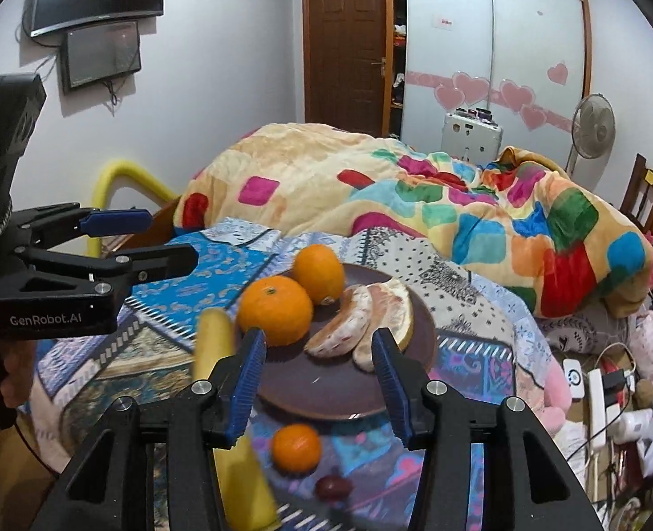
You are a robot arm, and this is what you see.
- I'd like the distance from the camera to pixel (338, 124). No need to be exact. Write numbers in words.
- Two hundred forty-nine centimetres
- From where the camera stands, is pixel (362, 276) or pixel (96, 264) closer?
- Pixel (96, 264)
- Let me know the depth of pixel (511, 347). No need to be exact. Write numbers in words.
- Twenty-five centimetres
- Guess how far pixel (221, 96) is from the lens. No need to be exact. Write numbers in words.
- One hundred fifty centimetres
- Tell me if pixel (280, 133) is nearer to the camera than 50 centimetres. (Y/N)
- N
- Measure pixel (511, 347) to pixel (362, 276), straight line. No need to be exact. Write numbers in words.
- Twenty centimetres
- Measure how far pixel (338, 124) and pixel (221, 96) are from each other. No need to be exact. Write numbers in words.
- One hundred thirty-one centimetres
